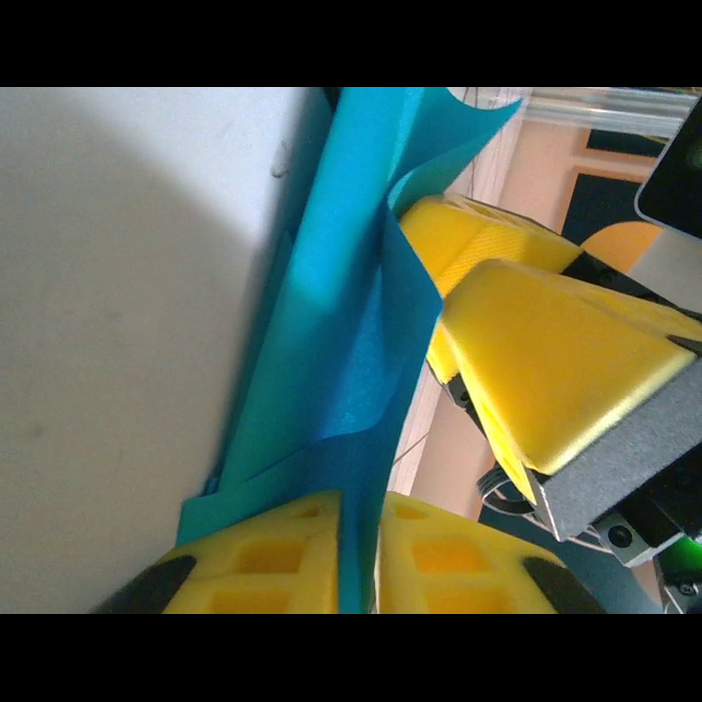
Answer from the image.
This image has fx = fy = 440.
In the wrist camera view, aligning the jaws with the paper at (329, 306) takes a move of zero centimetres to the left and five centimetres up.
